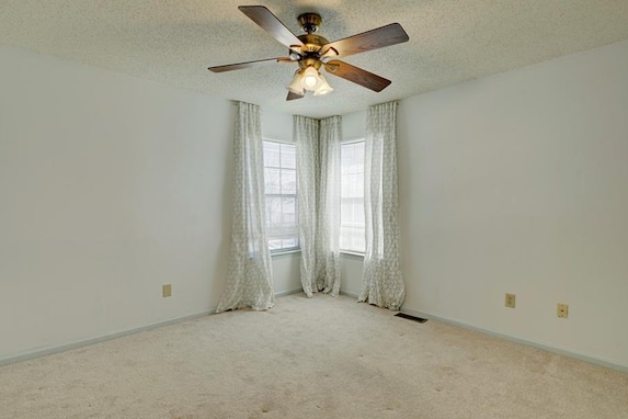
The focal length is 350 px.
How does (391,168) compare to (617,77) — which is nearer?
(617,77)

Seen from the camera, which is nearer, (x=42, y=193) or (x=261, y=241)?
(x=42, y=193)

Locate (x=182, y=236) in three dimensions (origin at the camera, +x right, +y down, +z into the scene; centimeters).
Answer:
(-132, 27, 356)

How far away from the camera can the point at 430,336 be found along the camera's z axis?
3.11 meters

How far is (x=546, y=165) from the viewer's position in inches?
109

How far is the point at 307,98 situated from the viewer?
371 cm

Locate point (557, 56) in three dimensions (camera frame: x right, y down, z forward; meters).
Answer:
(1.89, -1.19, 2.65)

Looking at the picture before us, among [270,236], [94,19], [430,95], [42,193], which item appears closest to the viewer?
[94,19]

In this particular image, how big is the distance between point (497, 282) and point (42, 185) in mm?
3852

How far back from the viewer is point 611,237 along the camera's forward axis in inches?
97.6

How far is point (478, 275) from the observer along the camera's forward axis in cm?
322

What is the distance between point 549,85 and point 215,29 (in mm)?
2570

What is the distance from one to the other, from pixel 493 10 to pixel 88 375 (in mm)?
3527

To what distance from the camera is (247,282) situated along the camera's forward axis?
397 centimetres

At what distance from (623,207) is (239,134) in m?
3.44

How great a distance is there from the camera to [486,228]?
3170 millimetres

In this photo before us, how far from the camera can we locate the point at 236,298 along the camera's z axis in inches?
153

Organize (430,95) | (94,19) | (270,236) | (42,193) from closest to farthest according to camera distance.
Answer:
(94,19) < (42,193) < (430,95) < (270,236)

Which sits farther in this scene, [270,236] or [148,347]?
[270,236]

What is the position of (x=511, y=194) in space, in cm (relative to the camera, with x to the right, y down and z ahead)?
(172, -13, 300)

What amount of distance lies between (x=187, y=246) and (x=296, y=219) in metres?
1.44

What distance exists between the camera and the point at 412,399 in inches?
84.3

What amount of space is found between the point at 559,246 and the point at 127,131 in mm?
3781
